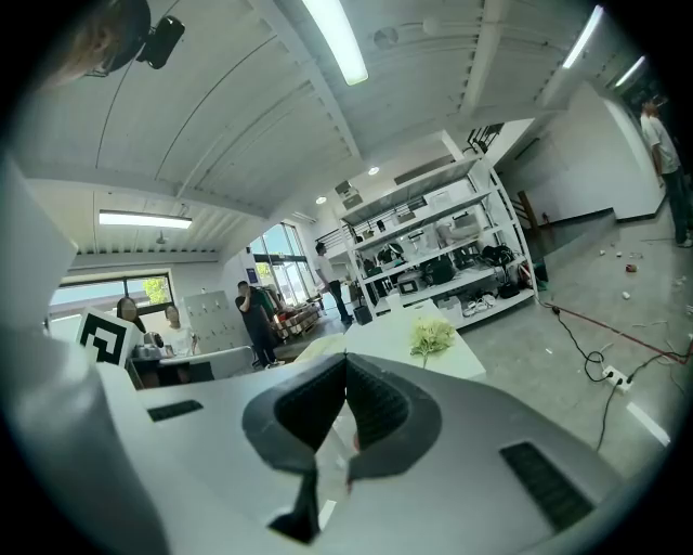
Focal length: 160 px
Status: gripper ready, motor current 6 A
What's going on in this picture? A gripper points toward a pale table with a yellowish-green flower on it, in a large white room with a cluttered shelving unit and several people in the background.
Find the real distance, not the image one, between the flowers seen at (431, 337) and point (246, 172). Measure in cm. 252 centimeters
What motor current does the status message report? The reported motor current is 6 A.
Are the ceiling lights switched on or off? The ceiling lights are switched on.
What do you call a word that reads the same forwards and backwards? A palindrome
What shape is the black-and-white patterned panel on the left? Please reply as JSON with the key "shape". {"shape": "square"}
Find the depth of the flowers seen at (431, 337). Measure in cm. 47 centimeters
